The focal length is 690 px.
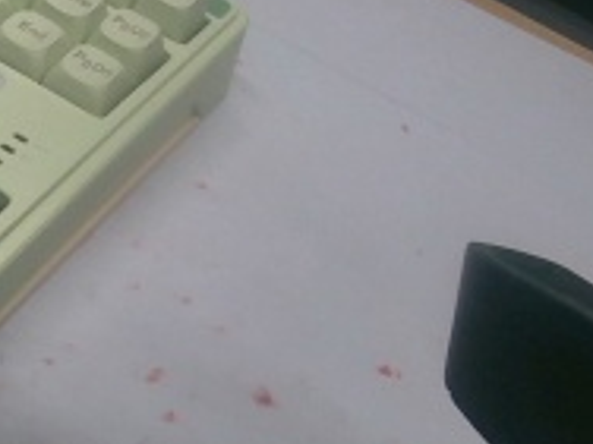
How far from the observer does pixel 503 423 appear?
0.310 feet

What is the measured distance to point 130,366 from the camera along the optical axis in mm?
153

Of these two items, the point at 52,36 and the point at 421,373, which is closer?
the point at 52,36

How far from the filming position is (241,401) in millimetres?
160

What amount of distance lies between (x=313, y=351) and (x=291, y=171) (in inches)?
2.86

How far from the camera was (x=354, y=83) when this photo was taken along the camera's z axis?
29.6cm

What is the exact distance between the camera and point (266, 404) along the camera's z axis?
163 mm

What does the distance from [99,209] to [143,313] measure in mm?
31

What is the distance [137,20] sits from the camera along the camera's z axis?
7.38 inches

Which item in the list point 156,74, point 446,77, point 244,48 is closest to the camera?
point 156,74

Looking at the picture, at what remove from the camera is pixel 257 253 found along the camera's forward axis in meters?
0.20

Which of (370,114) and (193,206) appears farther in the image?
(370,114)

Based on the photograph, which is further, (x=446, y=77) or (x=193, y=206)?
(x=446, y=77)

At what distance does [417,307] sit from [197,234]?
0.230ft

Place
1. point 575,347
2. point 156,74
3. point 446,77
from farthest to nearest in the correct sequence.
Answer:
point 446,77
point 156,74
point 575,347

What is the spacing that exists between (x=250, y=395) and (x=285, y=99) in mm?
134

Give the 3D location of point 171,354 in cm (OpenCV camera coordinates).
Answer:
(-3.0, 3.2, 16.1)

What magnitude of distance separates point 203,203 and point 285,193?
3.1 cm

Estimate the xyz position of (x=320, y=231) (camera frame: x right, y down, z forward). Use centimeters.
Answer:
(0.6, 0.3, 21.8)

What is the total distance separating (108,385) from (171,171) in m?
0.08

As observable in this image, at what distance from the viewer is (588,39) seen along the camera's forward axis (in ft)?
5.17

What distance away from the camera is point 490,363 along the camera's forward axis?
3.82 inches

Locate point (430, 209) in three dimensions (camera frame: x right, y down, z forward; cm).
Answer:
(4.5, -0.4, 25.4)
